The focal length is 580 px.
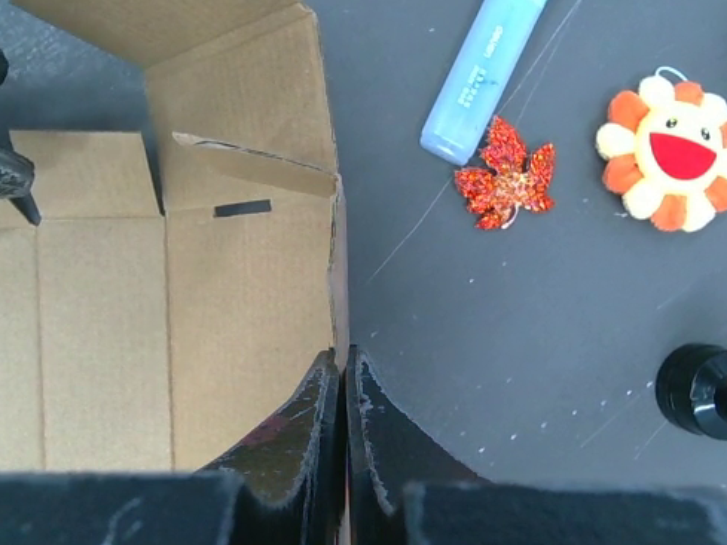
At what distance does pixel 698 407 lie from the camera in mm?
245

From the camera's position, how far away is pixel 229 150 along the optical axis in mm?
183

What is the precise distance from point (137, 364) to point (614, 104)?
22.6 cm

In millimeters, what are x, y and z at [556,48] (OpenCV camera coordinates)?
(85, -99, 258)

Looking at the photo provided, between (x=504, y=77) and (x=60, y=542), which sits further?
(x=504, y=77)

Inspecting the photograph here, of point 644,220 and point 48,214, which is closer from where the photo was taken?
point 48,214

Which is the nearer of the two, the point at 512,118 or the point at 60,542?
the point at 60,542

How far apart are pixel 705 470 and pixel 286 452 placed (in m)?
0.26

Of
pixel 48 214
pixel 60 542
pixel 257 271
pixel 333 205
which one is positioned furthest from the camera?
pixel 48 214

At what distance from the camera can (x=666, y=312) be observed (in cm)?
26.7

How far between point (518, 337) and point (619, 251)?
62mm

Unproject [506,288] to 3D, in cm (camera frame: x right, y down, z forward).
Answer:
(6.2, 0.7, 25.4)

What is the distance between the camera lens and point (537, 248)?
10.10 inches

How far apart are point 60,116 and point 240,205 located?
8.7 cm

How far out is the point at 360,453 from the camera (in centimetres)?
8.5

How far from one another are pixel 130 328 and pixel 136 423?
0.122ft

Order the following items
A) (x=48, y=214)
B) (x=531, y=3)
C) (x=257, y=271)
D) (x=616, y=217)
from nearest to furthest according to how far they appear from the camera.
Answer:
1. (x=257, y=271)
2. (x=48, y=214)
3. (x=531, y=3)
4. (x=616, y=217)

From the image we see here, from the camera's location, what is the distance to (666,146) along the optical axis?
245mm

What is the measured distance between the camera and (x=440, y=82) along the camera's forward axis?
249 millimetres

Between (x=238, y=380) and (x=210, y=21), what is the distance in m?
0.12

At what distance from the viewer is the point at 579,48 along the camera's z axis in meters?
0.26

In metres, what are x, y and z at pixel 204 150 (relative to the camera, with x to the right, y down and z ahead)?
(-0.053, -0.041, 0.194)

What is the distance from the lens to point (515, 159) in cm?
24.4
